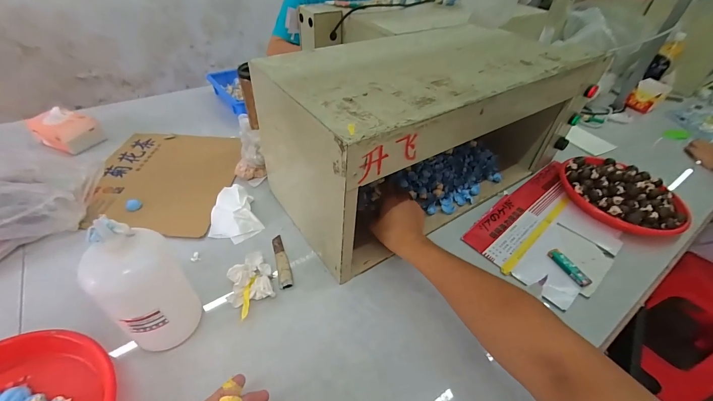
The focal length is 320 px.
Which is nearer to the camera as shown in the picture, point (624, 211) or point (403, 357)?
point (403, 357)

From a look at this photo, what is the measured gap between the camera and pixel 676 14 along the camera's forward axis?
0.911m

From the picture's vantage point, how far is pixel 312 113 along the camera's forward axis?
1.298ft

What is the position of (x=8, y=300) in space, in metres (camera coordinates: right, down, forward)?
(-0.531, 0.153, 0.481)

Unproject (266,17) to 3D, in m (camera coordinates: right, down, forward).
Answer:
(-0.560, -1.137, 1.965)

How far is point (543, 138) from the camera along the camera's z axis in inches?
28.15

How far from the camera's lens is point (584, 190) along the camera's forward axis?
676mm

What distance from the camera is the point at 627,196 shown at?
25.66 inches

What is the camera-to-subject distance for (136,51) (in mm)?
1742

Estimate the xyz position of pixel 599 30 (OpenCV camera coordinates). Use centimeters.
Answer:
(79.1, -55.3, 102.9)

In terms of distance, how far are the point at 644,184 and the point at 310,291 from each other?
0.727m

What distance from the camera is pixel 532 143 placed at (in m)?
0.730

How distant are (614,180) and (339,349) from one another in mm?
676

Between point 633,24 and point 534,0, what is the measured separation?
1.139ft

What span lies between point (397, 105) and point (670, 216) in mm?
605

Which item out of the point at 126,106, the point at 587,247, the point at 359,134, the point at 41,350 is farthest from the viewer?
the point at 126,106

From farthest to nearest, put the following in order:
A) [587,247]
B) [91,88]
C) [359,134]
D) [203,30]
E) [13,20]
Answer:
[203,30], [91,88], [13,20], [587,247], [359,134]

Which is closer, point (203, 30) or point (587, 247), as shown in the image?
point (587, 247)

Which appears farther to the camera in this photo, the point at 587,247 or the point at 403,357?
the point at 587,247

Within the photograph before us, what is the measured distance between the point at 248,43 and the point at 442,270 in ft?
6.732

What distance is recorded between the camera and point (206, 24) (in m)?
1.881

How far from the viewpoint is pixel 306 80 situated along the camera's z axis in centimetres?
46.0

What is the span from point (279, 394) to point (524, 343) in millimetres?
303
